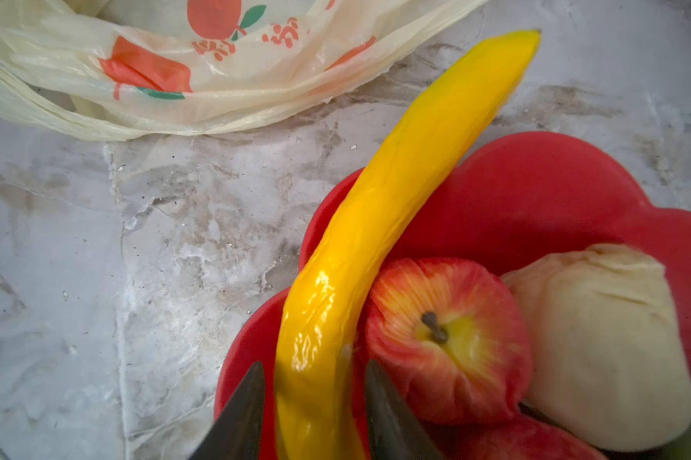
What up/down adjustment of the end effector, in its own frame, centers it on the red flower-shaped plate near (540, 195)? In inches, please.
The gripper should go 1.7 inches up.

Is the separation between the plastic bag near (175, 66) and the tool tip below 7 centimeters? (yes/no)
No

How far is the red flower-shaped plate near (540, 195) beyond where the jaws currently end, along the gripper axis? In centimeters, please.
Estimated 6.4 centimeters.

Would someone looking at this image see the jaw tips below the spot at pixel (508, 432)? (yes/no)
No.

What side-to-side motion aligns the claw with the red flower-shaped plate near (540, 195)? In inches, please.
It comes to 4.5 inches to the right.

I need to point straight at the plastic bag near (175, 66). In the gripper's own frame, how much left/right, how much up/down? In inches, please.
It's 2.7 inches to the left and 3.8 inches up in the gripper's frame.

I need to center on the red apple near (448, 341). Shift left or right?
right

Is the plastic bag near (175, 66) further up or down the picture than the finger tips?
The plastic bag near (175, 66) is further up in the picture.

